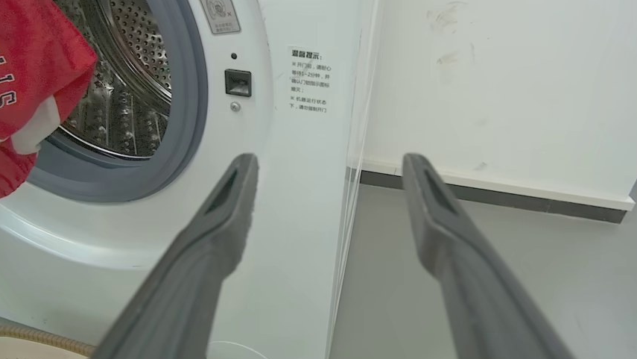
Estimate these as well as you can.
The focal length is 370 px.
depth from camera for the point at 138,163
around 45.5 centimeters
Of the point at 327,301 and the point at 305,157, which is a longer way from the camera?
the point at 327,301
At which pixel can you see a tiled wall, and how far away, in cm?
I can't answer that: there isn't a tiled wall in the photo.
